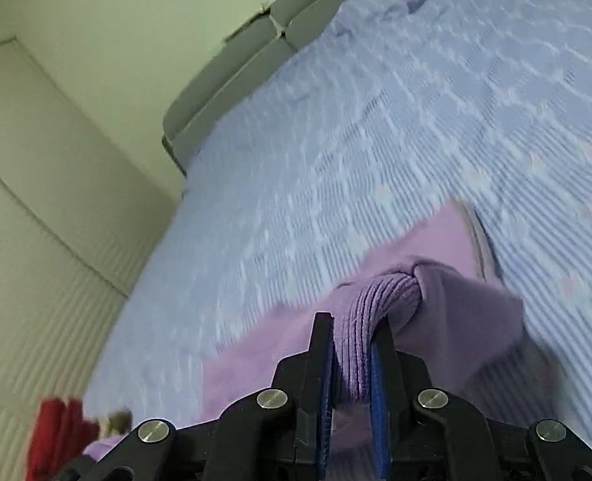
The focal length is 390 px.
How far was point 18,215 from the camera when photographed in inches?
65.12

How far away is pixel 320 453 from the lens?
0.228ft

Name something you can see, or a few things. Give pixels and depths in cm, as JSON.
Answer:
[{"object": "ribbed hem", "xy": [382, 295], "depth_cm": 11.5}, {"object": "red garment", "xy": [56, 435], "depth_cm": 49.7}, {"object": "headboard", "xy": [306, 4], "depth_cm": 165.2}]

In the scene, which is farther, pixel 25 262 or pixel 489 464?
pixel 25 262

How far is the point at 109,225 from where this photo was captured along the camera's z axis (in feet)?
7.038

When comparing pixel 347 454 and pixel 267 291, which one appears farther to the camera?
pixel 267 291

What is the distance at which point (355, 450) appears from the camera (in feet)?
0.889

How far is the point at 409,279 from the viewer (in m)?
0.119

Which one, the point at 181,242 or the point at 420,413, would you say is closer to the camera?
the point at 420,413

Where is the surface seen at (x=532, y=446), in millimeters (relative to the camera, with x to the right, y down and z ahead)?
(43, 40, 56)

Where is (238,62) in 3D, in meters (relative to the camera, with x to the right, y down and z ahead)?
(-0.319, -0.903, 1.849)

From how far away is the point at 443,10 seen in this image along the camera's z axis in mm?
839

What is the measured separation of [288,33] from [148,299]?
140.3cm

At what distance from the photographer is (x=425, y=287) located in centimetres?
11.9

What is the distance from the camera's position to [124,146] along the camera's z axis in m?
2.504

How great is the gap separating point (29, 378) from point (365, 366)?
1753 mm

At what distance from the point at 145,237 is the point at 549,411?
2417 millimetres

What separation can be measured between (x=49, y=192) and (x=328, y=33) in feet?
5.556
